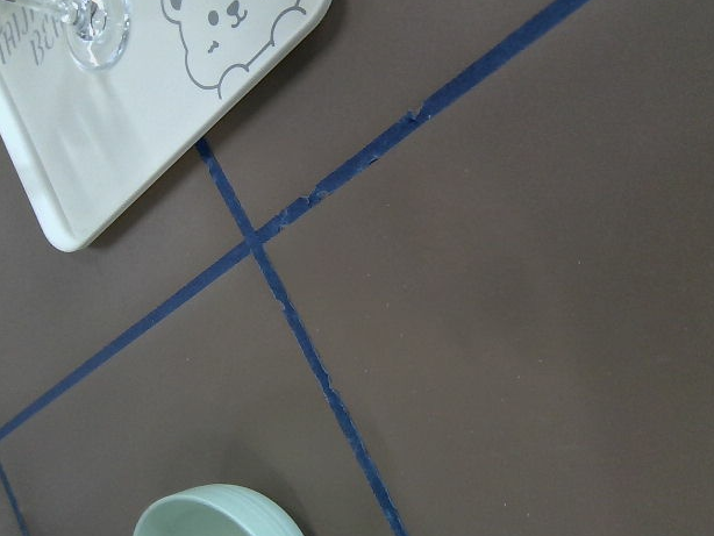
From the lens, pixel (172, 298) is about 38.6 cm away.
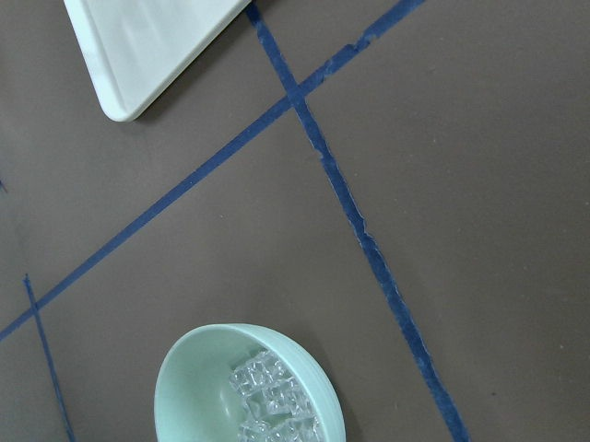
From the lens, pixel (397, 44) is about 25.0 cm away.
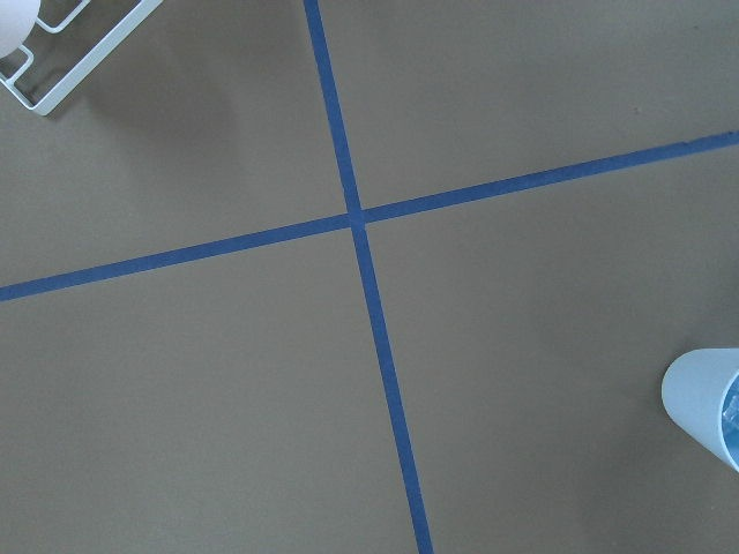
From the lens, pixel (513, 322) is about 37.0 cm away.
